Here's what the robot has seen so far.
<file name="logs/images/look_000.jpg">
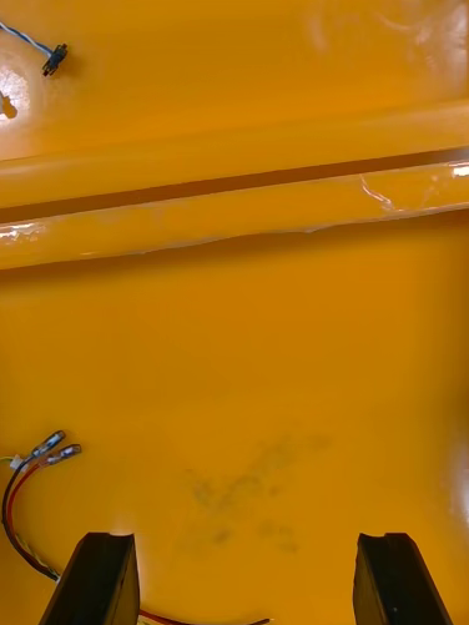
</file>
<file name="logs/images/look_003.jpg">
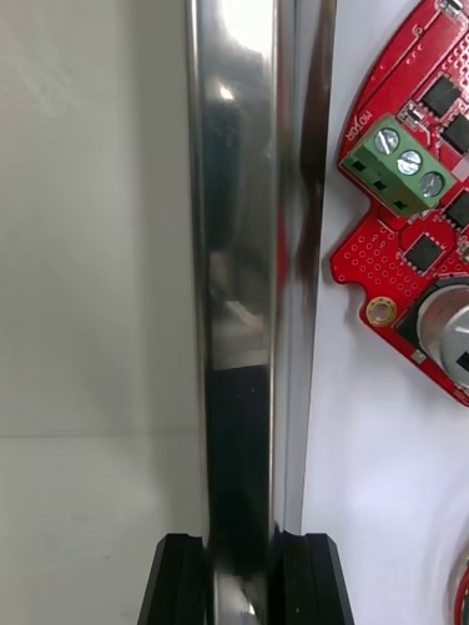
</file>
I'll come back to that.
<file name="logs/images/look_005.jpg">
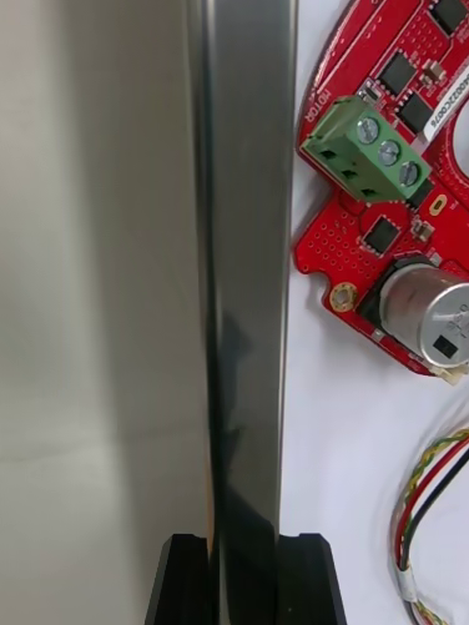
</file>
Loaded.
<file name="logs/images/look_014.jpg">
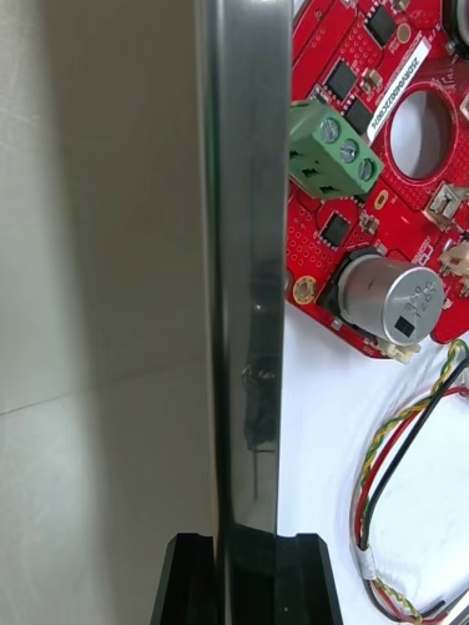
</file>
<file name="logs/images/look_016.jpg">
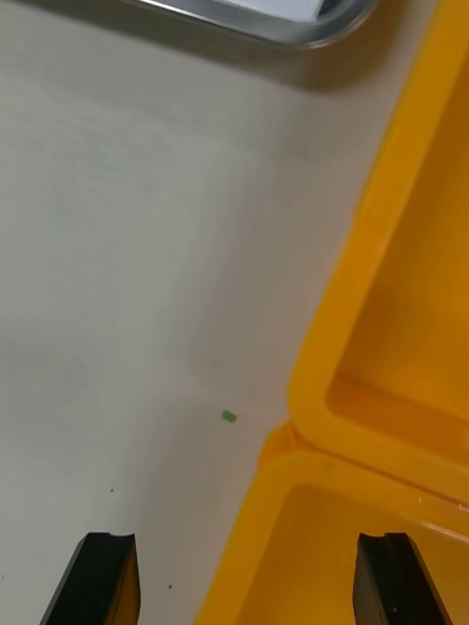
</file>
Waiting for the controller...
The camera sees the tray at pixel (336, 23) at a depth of 22.0cm.
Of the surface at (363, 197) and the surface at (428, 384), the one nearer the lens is the surface at (363, 197).
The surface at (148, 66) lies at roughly 25.5cm from the camera.
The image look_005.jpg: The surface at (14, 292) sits 9.4cm from the camera.
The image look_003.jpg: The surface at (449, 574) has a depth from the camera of 13.1cm.
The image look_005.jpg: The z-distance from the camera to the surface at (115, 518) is 12.5cm.
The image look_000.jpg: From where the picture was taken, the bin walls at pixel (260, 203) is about 16.1cm away.
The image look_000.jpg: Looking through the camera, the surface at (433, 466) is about 25.2cm away.
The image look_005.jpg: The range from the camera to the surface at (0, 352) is 9.5cm.
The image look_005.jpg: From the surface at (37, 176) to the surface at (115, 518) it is 8.5cm.
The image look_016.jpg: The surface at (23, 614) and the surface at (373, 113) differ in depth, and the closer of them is the surface at (373, 113).
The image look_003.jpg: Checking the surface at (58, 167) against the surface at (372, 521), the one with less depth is the surface at (58, 167).
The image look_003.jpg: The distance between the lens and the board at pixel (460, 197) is 9.0cm.
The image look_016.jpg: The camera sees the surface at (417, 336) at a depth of 25.6cm.
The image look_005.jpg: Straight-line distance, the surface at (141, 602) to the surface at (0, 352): 9.0cm.
